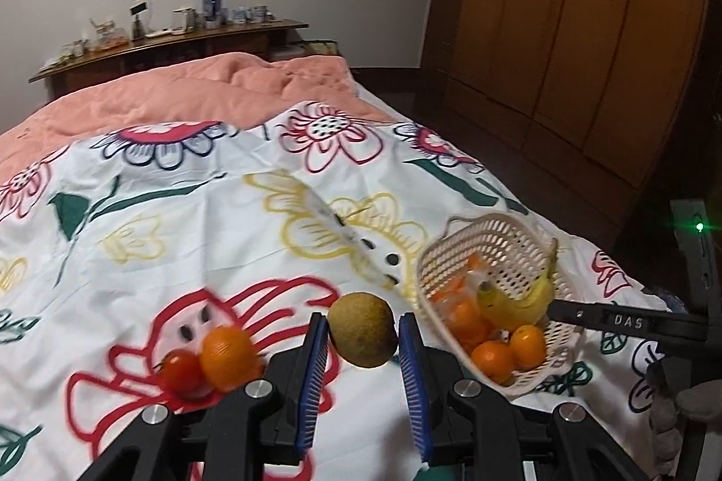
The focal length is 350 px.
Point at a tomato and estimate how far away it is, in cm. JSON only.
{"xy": [183, 371], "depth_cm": 17.3}
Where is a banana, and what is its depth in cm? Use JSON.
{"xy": [524, 312], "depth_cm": 30.0}
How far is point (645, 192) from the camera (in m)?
1.26
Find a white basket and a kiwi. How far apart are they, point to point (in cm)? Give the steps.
White basket: at (483, 235), depth ≈ 35.9 cm
Kiwi: at (363, 330), depth ≈ 11.7 cm
Difference across the image ≈ 13.7 cm
Depth difference = 35.9 − 11.7 = 24.2 cm
Straight-line distance = √(difference across the image² + depth difference²) = √(13.7² + 24.2²) = 27.8 cm
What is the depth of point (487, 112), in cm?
204.5
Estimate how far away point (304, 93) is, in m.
0.89
